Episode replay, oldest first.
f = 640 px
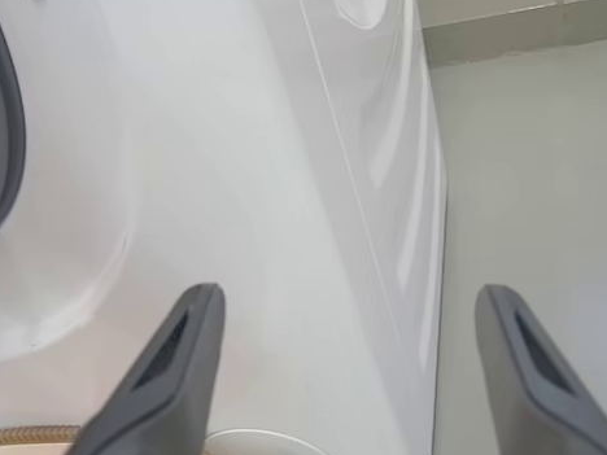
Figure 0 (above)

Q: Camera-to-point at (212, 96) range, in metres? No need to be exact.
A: 0.29
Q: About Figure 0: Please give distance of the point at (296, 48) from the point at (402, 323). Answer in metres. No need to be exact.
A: 0.25
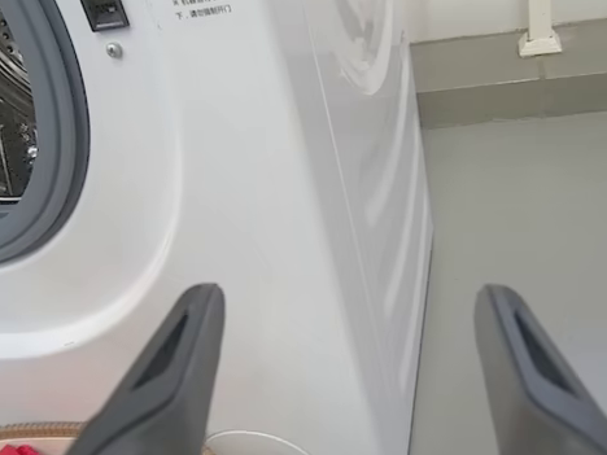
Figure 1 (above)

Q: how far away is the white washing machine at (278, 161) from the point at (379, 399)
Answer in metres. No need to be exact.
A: 0.24
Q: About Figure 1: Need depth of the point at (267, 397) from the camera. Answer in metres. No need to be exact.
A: 0.50
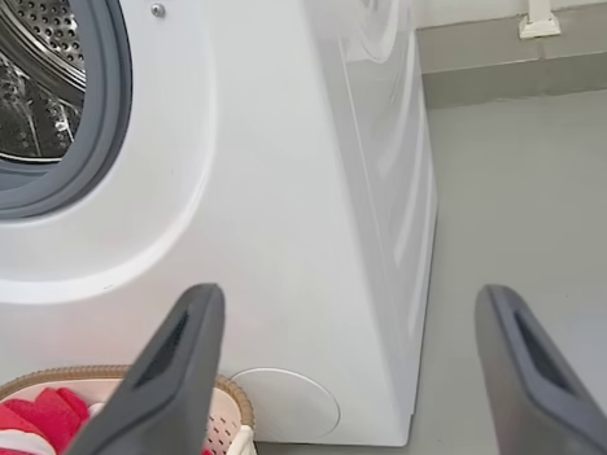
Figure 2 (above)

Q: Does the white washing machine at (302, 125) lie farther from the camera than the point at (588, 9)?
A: no
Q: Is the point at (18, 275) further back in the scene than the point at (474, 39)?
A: no
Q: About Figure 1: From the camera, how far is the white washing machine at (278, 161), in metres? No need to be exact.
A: 0.37
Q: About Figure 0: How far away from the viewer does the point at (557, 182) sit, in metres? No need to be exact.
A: 0.82
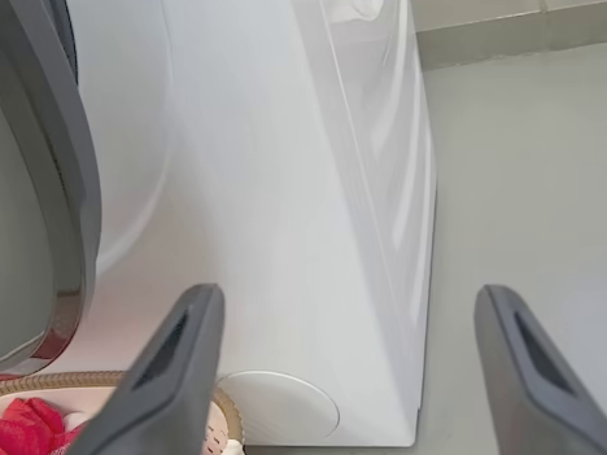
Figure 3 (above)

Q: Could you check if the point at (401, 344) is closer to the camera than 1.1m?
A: yes
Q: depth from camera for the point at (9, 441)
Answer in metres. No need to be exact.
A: 0.51
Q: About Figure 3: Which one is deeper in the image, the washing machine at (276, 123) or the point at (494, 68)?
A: point at (494, 68)
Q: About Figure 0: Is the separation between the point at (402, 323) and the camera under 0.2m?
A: no
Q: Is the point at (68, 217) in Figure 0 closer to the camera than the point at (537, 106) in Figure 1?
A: yes
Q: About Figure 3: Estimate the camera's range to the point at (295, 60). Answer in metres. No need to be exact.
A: 0.35
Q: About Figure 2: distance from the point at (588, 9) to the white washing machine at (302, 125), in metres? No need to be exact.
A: 1.17
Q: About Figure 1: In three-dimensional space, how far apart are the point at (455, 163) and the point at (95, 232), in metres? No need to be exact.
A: 0.79
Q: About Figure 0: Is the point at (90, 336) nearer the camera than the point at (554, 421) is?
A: no
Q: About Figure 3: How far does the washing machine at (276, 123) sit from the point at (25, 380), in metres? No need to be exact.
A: 0.37
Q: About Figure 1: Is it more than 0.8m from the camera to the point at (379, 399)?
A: no
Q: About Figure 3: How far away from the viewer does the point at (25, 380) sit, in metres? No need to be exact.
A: 0.58
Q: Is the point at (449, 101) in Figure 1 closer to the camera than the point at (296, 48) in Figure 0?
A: no
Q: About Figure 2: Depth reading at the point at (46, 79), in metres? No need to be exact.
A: 0.92
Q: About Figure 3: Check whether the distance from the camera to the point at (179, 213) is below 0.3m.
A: no
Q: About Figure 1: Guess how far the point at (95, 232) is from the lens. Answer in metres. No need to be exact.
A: 0.47
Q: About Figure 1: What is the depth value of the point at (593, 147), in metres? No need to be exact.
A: 1.07
